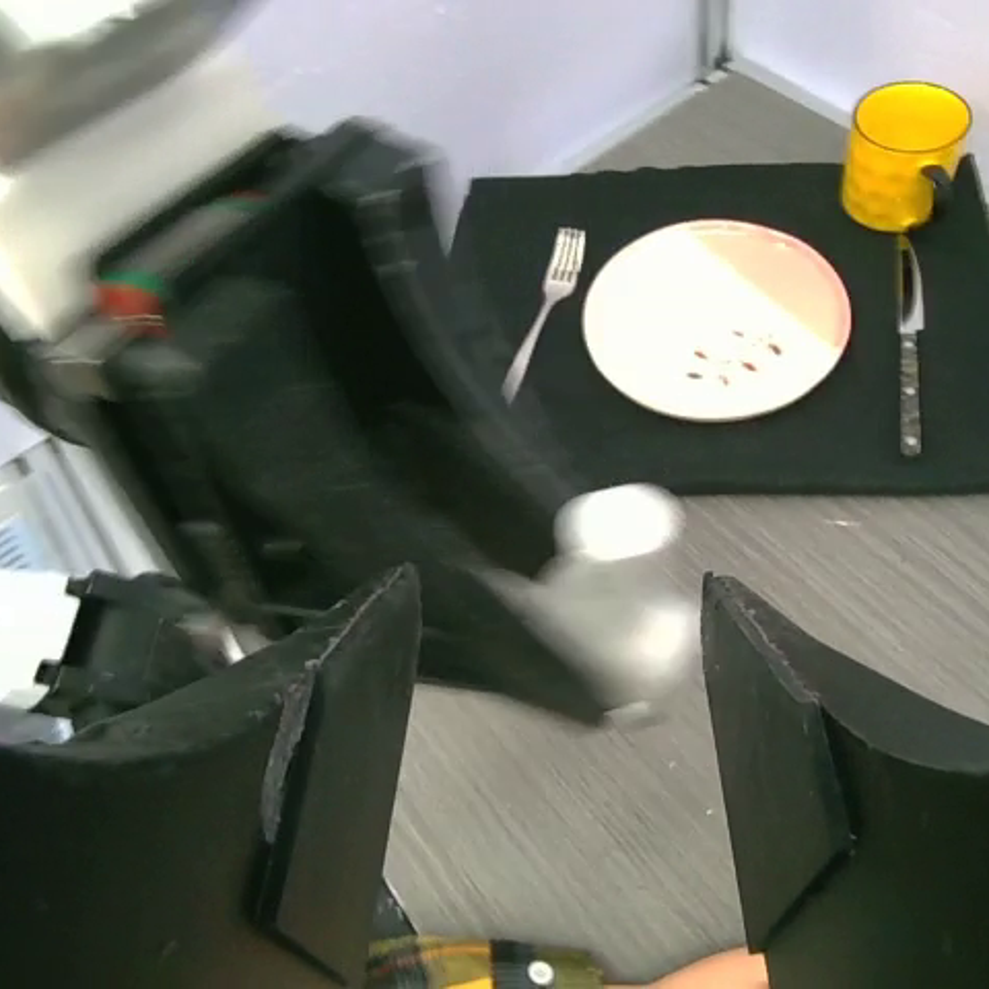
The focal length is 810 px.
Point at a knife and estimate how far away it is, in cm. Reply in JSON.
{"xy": [907, 349], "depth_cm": 60.6}
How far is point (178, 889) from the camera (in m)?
0.06
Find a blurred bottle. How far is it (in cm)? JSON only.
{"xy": [625, 588], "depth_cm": 16.0}
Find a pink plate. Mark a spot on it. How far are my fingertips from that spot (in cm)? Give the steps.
Where the fingertips would meet: pixel (558, 591), depth: about 14.9 cm
Pink plate: pixel (713, 320), depth: about 64.3 cm
Ahead = object depth - fingertip depth = 64.3 - 14.9 = 49.4 cm
Right of the fingertips: about 11.4 cm
Down from the fingertips: about -15.6 cm
Distance = sqrt(ahead^2 + right^2 + down^2) = sqrt(49.4^2 + 11.4^2 + (-15.6)^2) = 53.0 cm
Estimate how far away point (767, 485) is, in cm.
56.4
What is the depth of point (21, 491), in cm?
64.9
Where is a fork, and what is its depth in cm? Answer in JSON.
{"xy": [561, 273], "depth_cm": 69.1}
